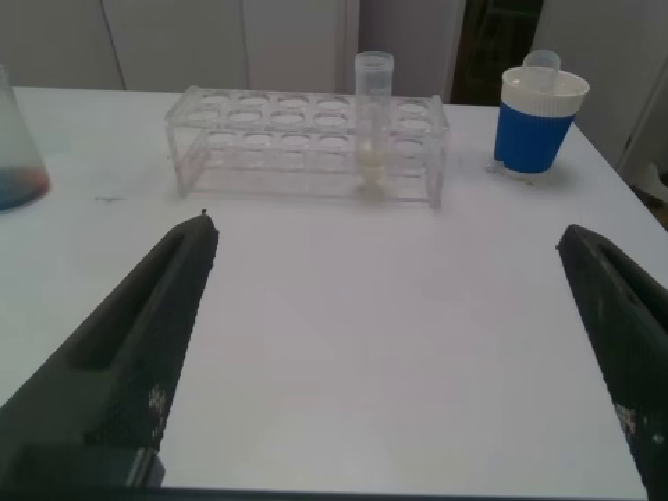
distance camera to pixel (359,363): 279 millimetres
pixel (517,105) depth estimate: 411 millimetres
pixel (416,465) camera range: 230 millimetres
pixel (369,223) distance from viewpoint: 390 millimetres
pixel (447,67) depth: 1184 millimetres
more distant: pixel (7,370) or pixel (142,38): pixel (142,38)
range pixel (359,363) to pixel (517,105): 287 millimetres
